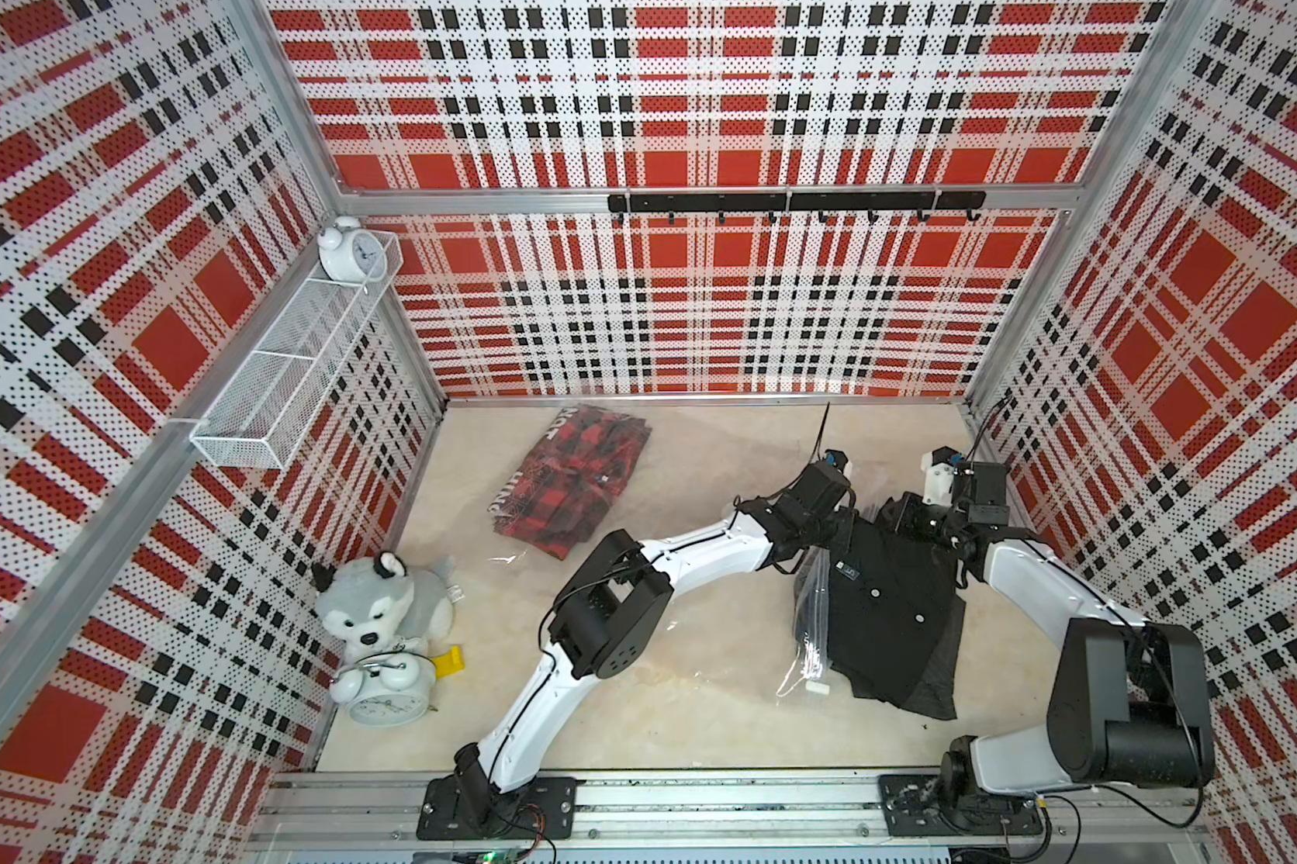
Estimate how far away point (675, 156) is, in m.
0.866
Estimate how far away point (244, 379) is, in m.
0.691
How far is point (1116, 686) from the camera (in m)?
0.444
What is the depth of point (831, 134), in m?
0.859
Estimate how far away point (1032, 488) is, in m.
1.099
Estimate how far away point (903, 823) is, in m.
0.734
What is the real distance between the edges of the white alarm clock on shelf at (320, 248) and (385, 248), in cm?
8.7
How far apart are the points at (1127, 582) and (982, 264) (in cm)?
58.0
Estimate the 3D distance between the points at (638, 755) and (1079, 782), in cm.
53.7
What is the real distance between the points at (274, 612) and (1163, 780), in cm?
99.6
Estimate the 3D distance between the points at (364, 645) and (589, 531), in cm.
38.3
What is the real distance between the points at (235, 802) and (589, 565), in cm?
57.8
